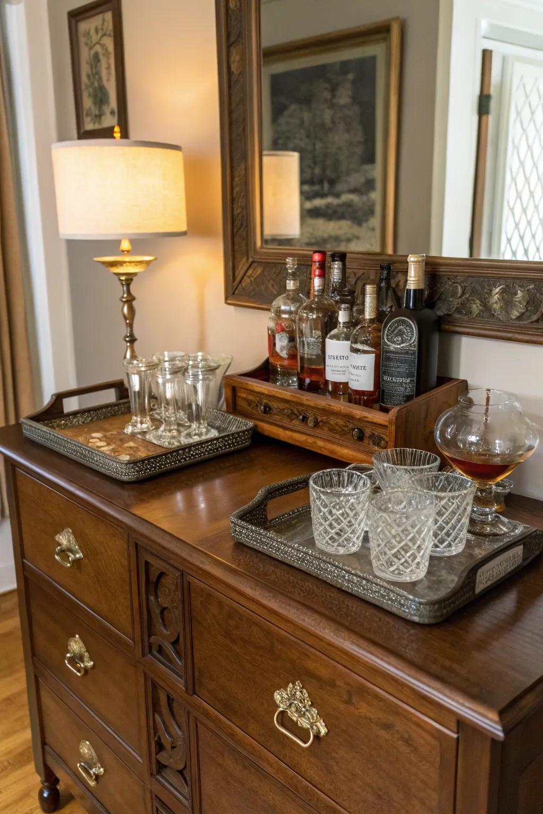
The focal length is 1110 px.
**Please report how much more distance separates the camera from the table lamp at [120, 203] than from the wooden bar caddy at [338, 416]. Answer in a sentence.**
Depth difference is 0.3 m.

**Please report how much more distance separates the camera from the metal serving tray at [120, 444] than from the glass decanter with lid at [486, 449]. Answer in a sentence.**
Depth difference is 0.3 m.

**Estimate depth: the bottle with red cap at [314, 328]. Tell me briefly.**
2.0 m, roughly.

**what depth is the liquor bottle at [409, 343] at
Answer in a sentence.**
That's 1.8 m.

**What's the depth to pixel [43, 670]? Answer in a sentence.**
Its depth is about 2.3 m.

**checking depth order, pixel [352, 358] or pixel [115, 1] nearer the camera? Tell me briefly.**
Looks like pixel [352, 358].

